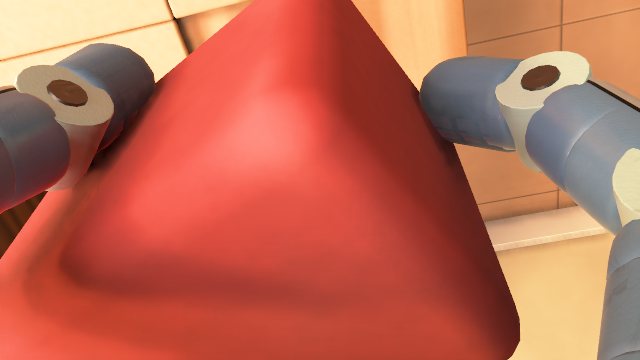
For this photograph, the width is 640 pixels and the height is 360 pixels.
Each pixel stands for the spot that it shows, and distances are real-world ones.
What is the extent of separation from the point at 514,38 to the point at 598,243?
0.526m

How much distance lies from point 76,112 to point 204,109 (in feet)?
0.094

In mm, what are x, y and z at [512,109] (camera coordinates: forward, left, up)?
(96, -33, 12)

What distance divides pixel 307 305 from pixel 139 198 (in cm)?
2.7

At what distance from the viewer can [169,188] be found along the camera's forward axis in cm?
6.9

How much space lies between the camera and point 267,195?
0.066 metres

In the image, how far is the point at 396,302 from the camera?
0.248 feet

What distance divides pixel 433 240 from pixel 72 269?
0.161ft

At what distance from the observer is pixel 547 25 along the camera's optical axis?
1109 mm

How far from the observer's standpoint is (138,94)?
0.365ft

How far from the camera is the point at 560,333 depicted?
112.0cm

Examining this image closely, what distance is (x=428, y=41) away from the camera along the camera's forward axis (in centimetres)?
29.4

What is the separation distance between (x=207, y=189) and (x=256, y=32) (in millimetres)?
36

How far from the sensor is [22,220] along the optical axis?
1106 mm

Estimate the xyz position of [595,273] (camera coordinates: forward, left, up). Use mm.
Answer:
(1219, -605, -205)

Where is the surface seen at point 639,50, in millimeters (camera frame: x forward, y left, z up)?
(1139, -656, 266)

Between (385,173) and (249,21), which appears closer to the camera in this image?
(385,173)

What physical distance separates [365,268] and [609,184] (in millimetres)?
37

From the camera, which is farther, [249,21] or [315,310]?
[249,21]

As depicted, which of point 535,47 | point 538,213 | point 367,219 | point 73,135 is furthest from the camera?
point 538,213

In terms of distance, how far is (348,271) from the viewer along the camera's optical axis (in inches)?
2.85

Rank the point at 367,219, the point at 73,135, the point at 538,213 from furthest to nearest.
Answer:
the point at 538,213 → the point at 73,135 → the point at 367,219
